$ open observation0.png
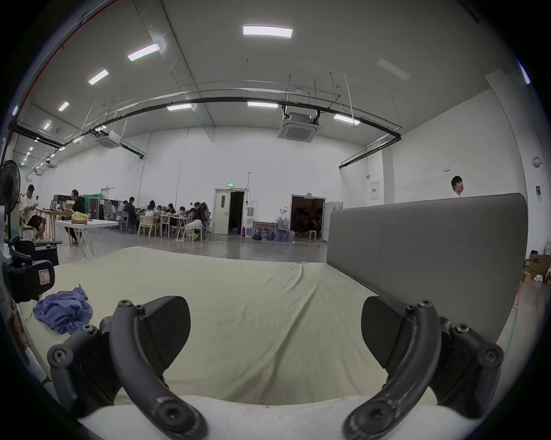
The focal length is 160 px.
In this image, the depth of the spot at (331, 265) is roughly one hundred thirty-eight centimetres.
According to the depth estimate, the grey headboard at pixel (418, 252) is fifty-two centimetres from the camera.
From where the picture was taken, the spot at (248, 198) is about seven hundred twenty-three centimetres away.
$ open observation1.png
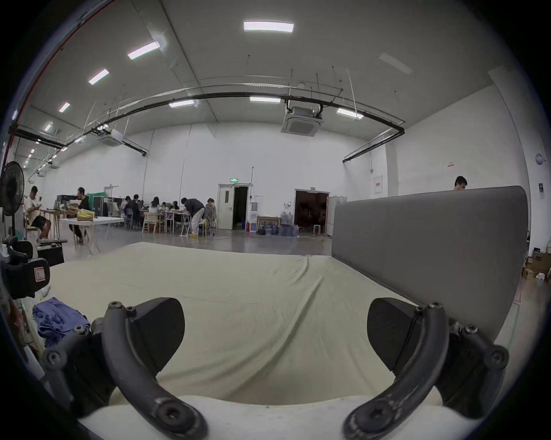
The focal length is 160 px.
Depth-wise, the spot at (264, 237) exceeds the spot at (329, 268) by five hundred six centimetres.
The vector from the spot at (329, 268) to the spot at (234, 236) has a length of four hundred ninety-six centimetres.
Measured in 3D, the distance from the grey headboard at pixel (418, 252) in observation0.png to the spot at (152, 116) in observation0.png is nine hundred forty-one centimetres.
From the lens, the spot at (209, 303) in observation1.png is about fifty-six centimetres away.
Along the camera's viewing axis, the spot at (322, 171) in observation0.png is seven hundred sixty-one centimetres out.
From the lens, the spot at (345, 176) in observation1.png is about seven hundred sixty centimetres away.
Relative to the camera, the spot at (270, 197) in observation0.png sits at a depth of seven hundred thirty-seven centimetres.
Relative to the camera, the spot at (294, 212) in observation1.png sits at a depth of seven hundred forty-four centimetres.
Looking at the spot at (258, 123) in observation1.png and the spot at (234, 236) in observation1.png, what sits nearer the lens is the spot at (234, 236) in observation1.png.
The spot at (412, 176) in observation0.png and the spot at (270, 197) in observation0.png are six hundred sixty-four centimetres apart.
